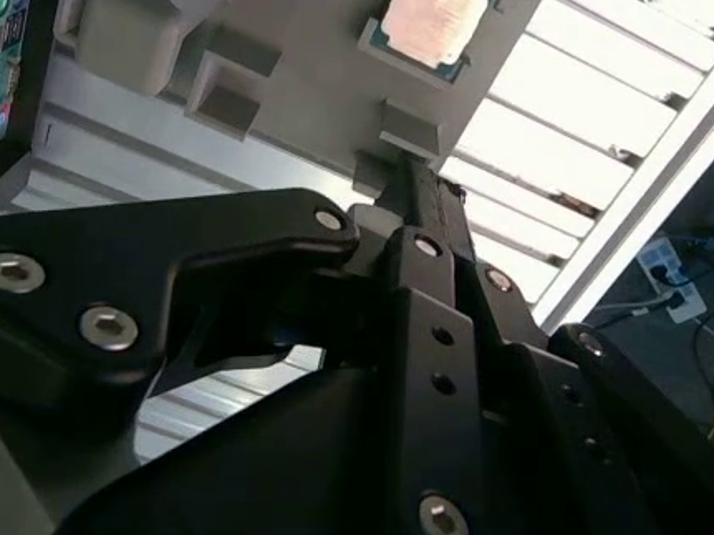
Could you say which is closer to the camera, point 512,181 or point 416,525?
point 416,525

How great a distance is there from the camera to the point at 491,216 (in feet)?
1.311

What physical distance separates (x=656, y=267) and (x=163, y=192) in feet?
3.907

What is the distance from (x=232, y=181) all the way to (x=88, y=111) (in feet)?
0.297

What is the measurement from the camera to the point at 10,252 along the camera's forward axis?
0.076 m

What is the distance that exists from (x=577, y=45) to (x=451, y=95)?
71 mm

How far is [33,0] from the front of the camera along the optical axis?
1.071ft

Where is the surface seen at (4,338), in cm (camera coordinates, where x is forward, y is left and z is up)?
(6.7, 3.6, -0.7)

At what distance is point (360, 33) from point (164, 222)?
269 mm

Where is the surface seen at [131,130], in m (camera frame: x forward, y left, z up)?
(0.382, 0.131, 0.081)

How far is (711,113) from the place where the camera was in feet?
1.153

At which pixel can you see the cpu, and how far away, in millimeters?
(433, 14), 312 millimeters

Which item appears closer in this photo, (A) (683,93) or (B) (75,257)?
(B) (75,257)

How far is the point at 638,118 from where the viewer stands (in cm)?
35.7

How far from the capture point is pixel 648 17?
32.7 centimetres

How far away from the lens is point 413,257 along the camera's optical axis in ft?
0.369

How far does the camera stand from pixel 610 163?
375 millimetres

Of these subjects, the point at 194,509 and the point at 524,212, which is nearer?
the point at 194,509
